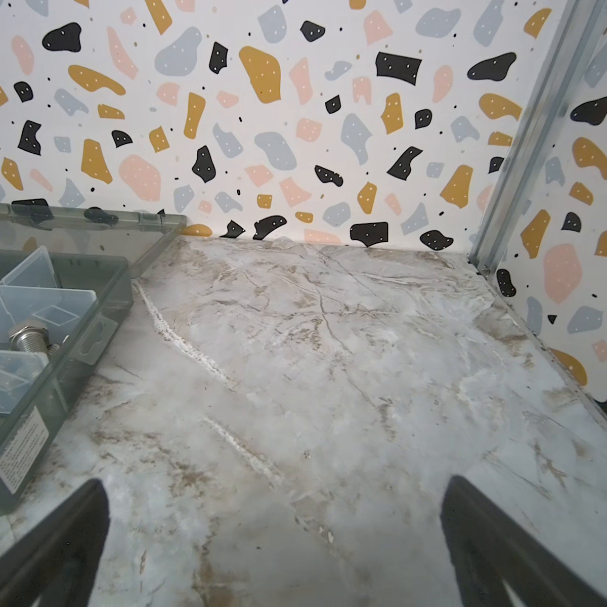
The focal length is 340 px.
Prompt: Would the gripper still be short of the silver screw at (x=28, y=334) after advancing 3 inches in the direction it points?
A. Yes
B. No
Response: A. Yes

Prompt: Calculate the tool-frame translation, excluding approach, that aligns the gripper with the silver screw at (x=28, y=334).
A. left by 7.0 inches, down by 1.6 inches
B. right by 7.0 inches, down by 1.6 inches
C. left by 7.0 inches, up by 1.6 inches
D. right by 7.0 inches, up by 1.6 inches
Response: A. left by 7.0 inches, down by 1.6 inches

